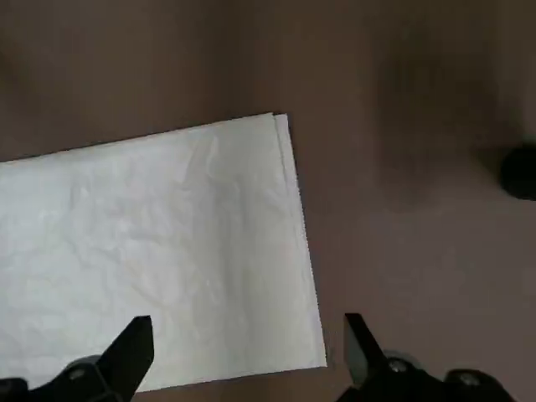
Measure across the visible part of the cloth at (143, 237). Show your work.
Physical span ≈ 44.9 cm
Edge pixels: (130, 140), (165, 386)
Apparent span = √((165 − 130)² + (386 − 140)²) = 248 px
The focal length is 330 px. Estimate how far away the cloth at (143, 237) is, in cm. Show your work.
Distance = focal length × physical span / apparent span = 330 × 44.9 / 248 = 59.7 cm
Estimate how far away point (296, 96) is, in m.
0.54
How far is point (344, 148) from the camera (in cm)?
54.6
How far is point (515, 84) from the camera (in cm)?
52.1
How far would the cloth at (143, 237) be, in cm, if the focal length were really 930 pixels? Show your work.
Distance = focal length × physical span / apparent span = 930 × 44.9 / 248 = 168.4 cm
